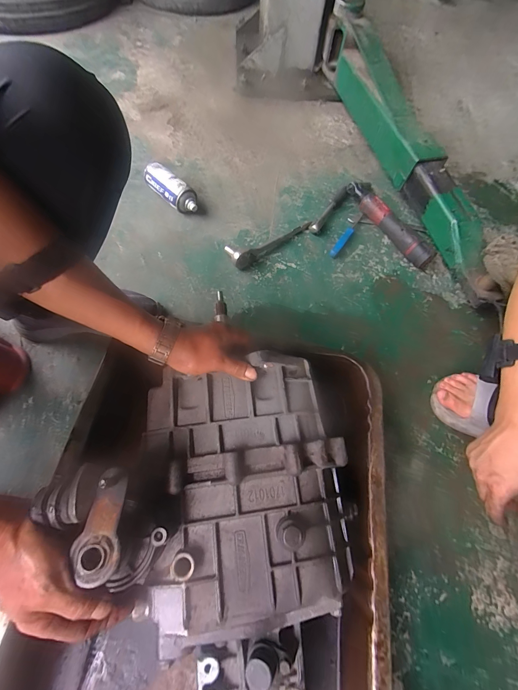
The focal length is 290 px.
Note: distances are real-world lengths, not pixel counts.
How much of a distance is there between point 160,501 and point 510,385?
44.4 centimetres

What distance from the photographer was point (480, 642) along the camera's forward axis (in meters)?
0.41

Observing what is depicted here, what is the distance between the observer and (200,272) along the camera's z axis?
0.66m

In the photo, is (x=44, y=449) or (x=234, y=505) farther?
(x=44, y=449)

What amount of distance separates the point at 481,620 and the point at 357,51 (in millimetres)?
1292

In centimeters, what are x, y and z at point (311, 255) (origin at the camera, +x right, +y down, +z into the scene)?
(12.6, -21.6, 68.8)

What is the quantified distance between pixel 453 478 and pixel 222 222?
73.4 cm

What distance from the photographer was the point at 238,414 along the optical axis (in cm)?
36.3

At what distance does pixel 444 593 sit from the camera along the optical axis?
1.418 ft

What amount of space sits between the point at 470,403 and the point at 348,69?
3.238 ft

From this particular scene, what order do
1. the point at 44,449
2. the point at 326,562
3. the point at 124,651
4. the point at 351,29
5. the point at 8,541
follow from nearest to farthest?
the point at 8,541 → the point at 326,562 → the point at 124,651 → the point at 44,449 → the point at 351,29

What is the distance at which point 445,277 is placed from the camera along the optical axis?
2.231 feet

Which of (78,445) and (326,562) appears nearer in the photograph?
(326,562)

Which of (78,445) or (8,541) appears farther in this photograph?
(78,445)

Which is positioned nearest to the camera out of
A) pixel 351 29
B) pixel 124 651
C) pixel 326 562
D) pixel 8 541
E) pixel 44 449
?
pixel 8 541

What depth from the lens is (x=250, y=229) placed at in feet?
2.35

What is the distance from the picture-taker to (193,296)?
0.63 m

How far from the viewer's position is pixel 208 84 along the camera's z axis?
98.4 centimetres

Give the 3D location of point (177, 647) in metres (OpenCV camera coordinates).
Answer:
(-0.081, 0.300, 0.291)

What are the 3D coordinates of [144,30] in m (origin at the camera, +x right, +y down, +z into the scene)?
(-0.427, -1.177, 1.070)

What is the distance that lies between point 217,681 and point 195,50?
1599 mm

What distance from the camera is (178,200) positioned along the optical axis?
0.69 metres

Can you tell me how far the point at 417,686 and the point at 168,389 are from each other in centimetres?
51.8
